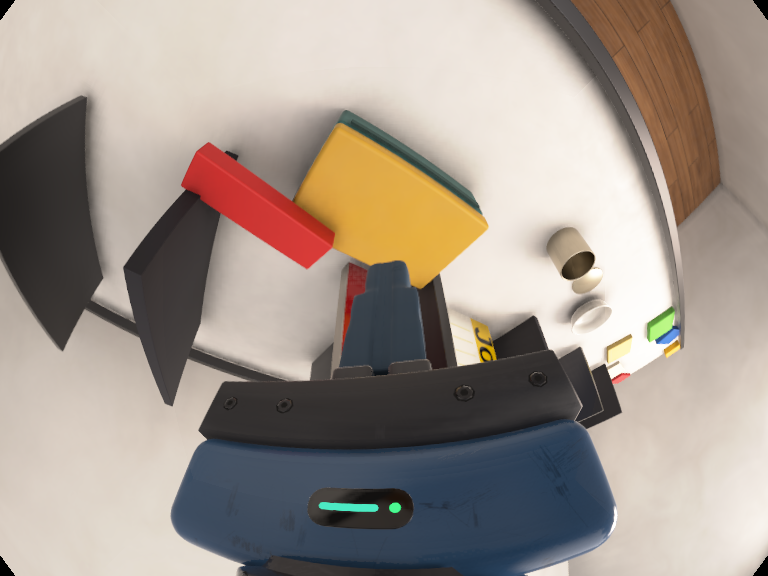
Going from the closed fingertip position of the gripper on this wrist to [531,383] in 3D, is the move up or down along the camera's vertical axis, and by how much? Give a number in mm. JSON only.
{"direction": "down", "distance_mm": 24}

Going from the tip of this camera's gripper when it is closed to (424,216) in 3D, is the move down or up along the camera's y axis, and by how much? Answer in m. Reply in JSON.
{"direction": "up", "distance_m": 0.063}

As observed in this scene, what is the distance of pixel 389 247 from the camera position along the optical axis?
274 mm

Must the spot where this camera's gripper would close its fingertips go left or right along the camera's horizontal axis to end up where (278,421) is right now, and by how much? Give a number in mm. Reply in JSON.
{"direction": "left", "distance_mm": 29}

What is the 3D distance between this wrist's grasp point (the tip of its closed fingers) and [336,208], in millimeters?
119

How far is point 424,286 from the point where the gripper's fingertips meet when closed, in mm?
185

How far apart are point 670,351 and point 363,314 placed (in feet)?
4.44

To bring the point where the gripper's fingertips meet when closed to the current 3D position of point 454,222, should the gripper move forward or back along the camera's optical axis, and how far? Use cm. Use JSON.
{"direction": "forward", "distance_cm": 9.9}

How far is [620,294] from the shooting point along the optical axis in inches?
17.91

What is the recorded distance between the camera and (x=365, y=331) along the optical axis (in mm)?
98

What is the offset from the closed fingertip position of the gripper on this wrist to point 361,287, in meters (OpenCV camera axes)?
(-0.033, 0.001, 0.213)

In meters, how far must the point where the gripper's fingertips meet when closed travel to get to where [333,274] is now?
0.26

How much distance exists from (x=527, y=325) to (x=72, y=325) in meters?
0.86

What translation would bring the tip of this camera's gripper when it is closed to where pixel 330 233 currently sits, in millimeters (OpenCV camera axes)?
(-52, -47, 95)

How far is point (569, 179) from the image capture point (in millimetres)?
281

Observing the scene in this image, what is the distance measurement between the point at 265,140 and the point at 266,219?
107mm

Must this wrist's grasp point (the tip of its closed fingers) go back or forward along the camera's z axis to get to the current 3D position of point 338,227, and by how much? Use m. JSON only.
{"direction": "forward", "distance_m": 0.101}

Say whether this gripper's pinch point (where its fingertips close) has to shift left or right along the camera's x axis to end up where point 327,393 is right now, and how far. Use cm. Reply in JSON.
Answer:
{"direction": "left", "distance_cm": 1.8}

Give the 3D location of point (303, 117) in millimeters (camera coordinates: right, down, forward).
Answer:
(-80, -169, 236)

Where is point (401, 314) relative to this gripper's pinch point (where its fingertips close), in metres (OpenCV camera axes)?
(0.003, 0.012, -0.050)
